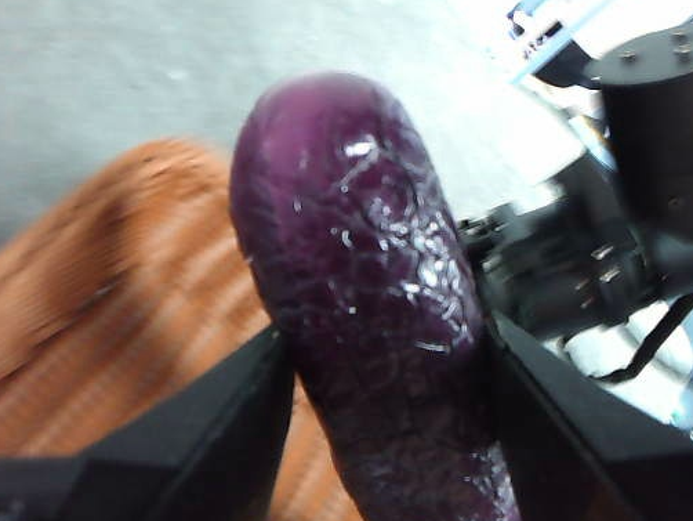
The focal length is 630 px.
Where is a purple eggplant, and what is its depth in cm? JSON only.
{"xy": [343, 219], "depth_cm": 10.5}
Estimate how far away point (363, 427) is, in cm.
11.7
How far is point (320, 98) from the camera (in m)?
0.11
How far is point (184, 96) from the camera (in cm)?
50.0
